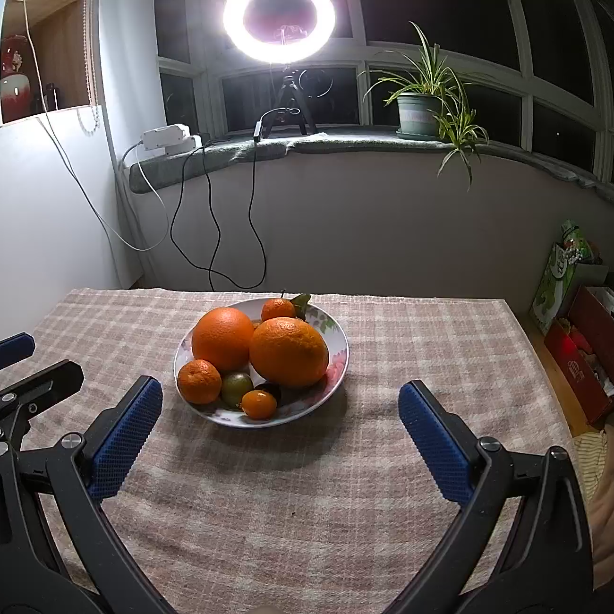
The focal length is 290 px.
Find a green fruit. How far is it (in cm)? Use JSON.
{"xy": [236, 388], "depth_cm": 25.1}
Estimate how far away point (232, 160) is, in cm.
57.8
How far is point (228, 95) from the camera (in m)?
1.152
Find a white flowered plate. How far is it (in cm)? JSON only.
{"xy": [335, 330], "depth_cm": 30.3}
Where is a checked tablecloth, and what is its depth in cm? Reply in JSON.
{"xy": [441, 340], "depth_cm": 31.1}
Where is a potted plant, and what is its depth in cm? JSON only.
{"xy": [423, 109], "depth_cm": 48.2}
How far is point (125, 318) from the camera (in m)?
0.414
